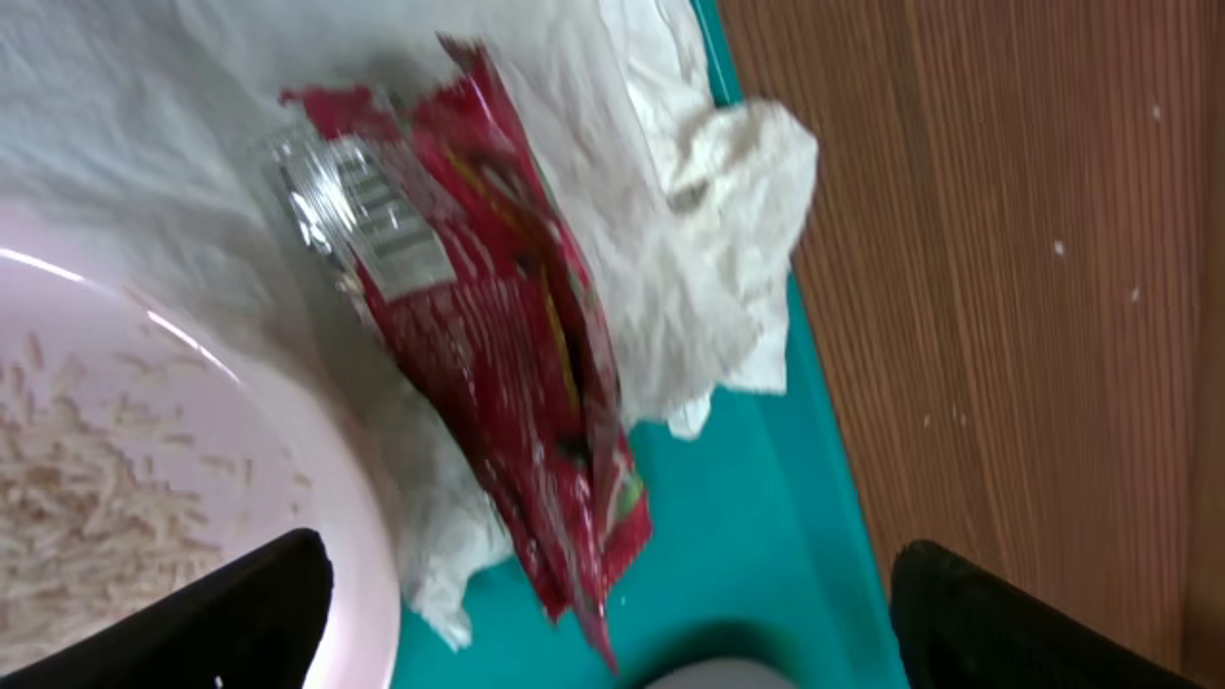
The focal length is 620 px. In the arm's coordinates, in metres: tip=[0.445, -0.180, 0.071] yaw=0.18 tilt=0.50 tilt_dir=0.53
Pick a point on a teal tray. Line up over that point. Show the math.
Teal tray: pixel (751, 584)
Where the gripper would land: (514, 448)
Gap right in the picture ≈ 0.091 m
Gap up in the picture ≈ -0.084 m
Picture right, in the arm's axes = (cos(yaw), sin(yaw)) = (cos(0.18), sin(0.18)) = (0.984, 0.179)
Picture up, in the arm's axes = (-sin(yaw), cos(yaw)) = (-0.179, 0.984)
Move = gap right * picture right + gap up * picture up = 0.091 * (0.984, 0.179) + (-0.084) * (-0.179, 0.984) = (0.105, -0.066) m
New position = tip + move = (0.445, -0.180) + (0.105, -0.066) = (0.550, -0.246) m
Length of the move = sqrt(0.105^2 + (-0.066)^2) = 0.124 m
Lined up before the move (within 0.02 m)? 0.124 >= 0.02, so no
